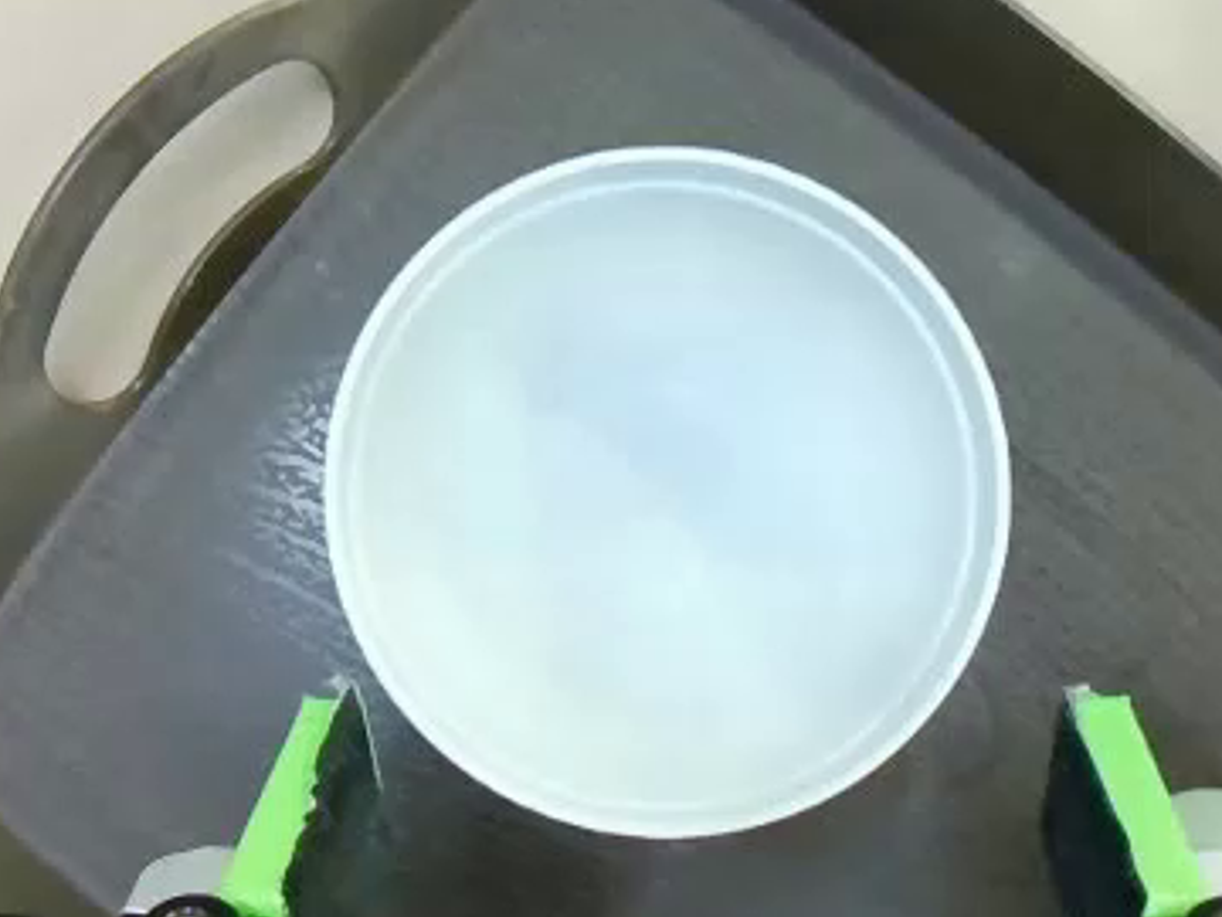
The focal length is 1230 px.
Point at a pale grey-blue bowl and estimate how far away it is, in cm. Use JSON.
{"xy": [667, 483], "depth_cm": 24.3}
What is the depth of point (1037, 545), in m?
0.258
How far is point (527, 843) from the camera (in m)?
0.235
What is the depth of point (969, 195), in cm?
27.1
